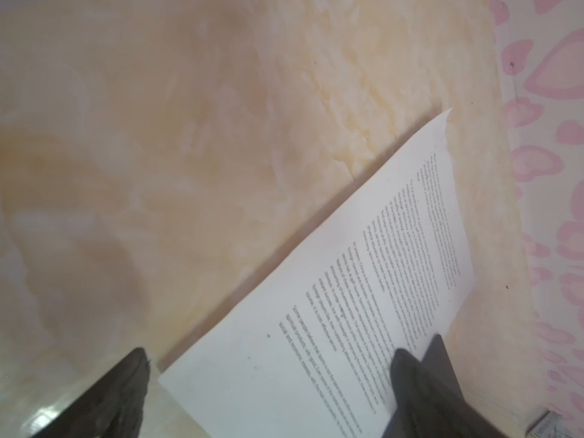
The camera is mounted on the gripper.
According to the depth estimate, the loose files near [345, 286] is 188 millimeters from the camera.
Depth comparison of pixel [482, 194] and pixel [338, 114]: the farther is pixel [482, 194].
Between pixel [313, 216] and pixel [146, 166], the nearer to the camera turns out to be pixel [146, 166].
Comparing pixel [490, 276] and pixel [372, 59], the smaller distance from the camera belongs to pixel [372, 59].
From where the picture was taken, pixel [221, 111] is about 123 millimeters away.
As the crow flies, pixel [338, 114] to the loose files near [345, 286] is 113 millimeters.
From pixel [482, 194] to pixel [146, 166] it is 369 millimeters.
